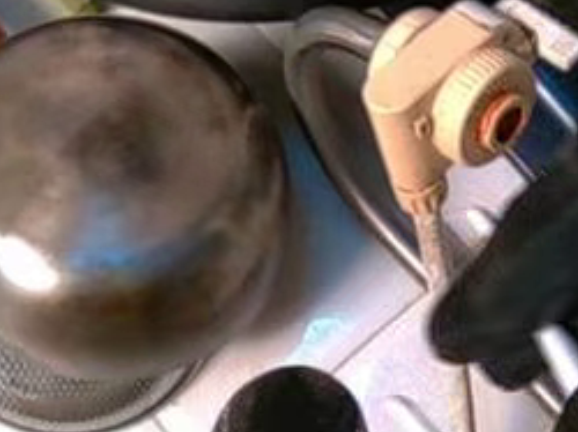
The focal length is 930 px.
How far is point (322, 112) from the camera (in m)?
0.474
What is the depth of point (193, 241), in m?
0.421
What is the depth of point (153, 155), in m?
0.419
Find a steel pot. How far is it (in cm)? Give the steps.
Location: (107, 197)
Opposite edges: (105, 19), (105, 377)
Size in pixels = 377 - 19 = 358 px
Physical size ≈ 17.0 cm
Distance from the camera = focal length × physical size / size in pixels = 930 × 17.0 / 358 = 44.2 cm
